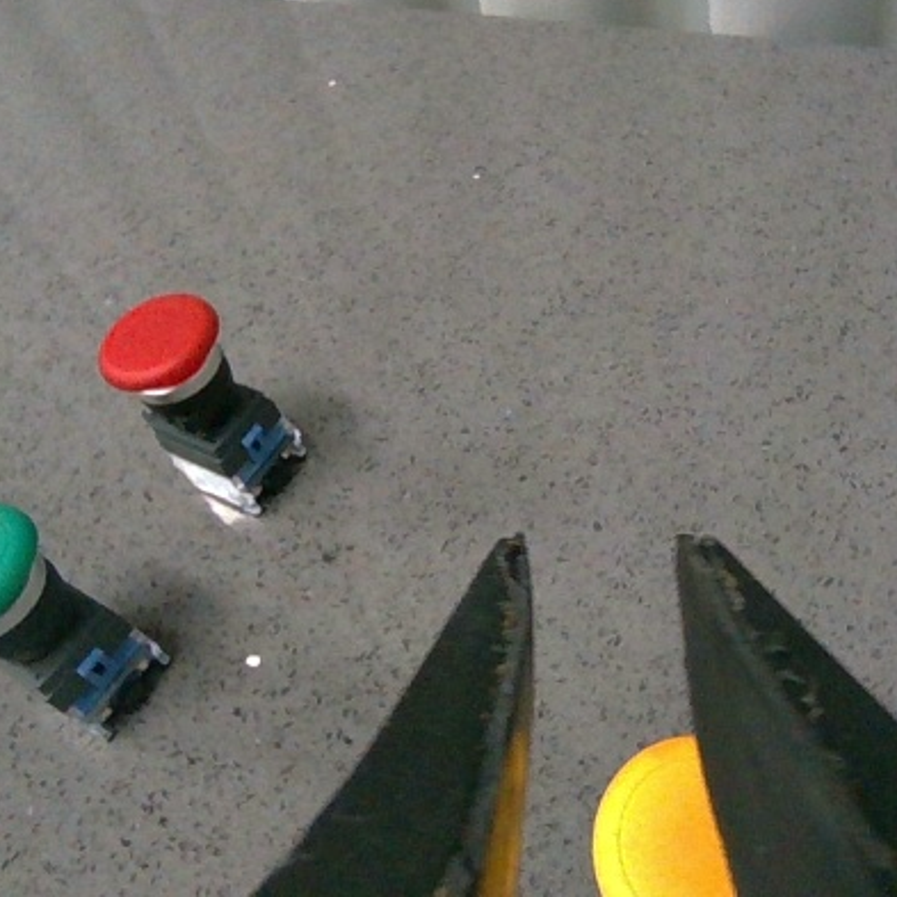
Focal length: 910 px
Of the red button and the yellow cap, the one farther from the camera is the red button.
The width across the red button works out to 3.8 centimetres.
